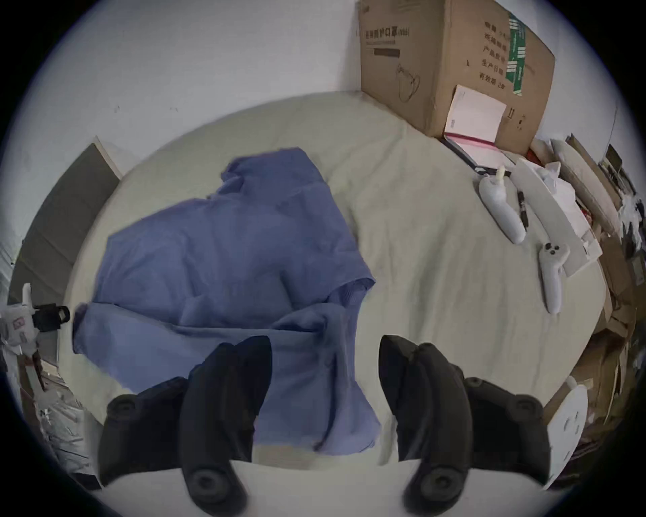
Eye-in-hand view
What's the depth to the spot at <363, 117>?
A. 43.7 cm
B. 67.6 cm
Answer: A
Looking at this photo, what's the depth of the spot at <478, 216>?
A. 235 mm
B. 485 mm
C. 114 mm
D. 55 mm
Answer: A
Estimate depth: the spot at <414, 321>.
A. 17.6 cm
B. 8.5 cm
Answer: A
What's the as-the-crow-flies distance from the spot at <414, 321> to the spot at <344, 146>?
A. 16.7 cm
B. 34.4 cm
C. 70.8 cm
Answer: B
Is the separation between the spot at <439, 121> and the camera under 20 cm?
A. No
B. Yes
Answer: A
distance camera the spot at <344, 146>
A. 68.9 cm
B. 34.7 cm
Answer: B
